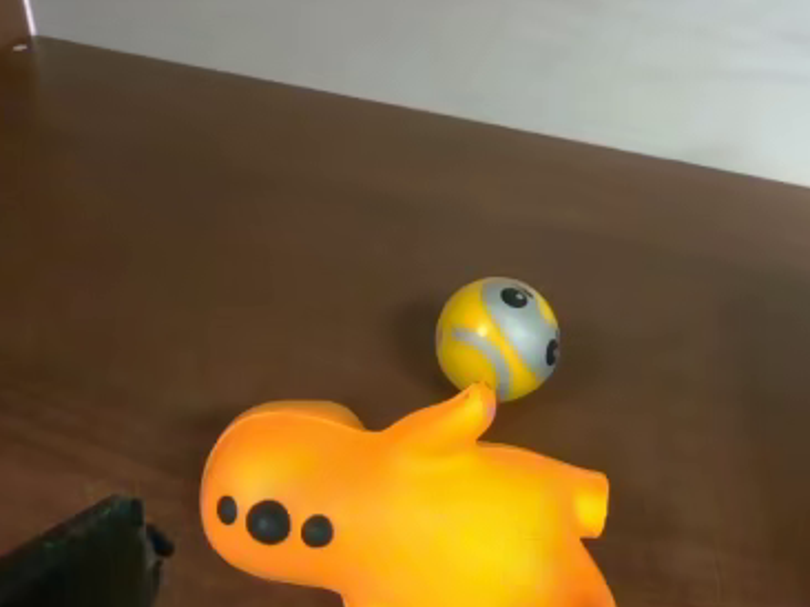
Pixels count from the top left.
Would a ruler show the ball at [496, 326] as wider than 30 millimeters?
Yes
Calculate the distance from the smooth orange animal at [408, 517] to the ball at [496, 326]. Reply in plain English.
The estimated distance from the ball at [496, 326] to the smooth orange animal at [408, 517] is 108 millimeters.
